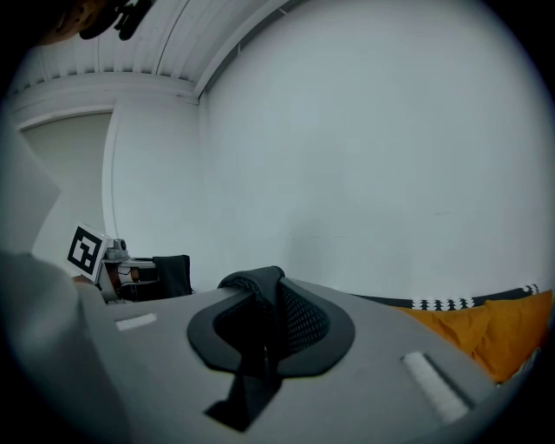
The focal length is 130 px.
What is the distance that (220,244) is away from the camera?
1.343m

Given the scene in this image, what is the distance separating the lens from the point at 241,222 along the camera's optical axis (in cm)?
107.2

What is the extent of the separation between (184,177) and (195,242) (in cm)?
70.5

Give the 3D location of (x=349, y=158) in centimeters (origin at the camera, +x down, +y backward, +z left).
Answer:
(-26.4, -49.3, -30.9)

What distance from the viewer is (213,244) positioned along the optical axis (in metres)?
1.399

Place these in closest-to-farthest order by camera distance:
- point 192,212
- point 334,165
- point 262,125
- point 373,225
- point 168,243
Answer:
point 373,225 < point 334,165 < point 262,125 < point 168,243 < point 192,212

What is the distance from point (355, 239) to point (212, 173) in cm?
134.9

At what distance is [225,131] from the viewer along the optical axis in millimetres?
1023

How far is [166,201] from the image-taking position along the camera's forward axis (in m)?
1.051

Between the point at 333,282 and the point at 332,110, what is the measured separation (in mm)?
868

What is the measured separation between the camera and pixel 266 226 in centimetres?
89.3

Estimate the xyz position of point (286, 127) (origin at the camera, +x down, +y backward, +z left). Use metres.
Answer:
(-0.524, -0.651, -0.048)

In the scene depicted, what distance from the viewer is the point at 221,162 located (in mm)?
1117

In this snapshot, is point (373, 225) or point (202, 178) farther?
point (202, 178)

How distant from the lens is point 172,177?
1088 millimetres

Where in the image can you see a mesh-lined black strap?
[261, 295]

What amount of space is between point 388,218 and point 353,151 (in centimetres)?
31.7

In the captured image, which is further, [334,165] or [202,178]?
[202,178]
